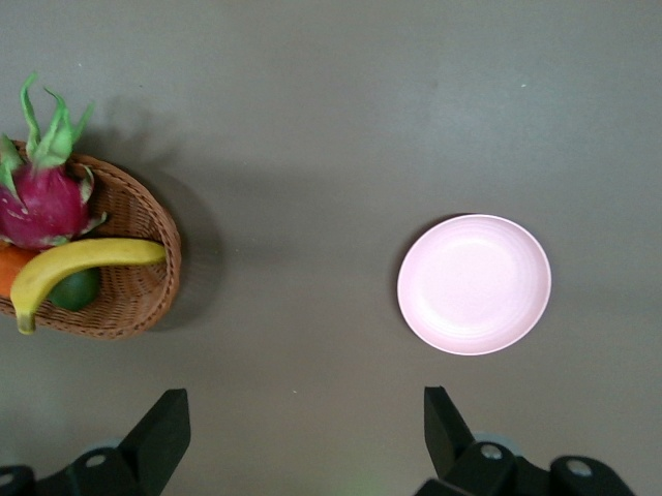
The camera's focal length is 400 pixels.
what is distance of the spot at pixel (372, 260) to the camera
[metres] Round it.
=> around 0.55 metres
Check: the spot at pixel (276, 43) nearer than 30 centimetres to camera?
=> no
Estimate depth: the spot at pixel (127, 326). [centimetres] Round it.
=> around 54 centimetres
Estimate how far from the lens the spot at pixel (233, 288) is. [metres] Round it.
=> around 0.58 metres
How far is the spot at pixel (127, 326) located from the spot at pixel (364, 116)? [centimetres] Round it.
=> around 42 centimetres
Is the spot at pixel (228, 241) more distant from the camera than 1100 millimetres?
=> no
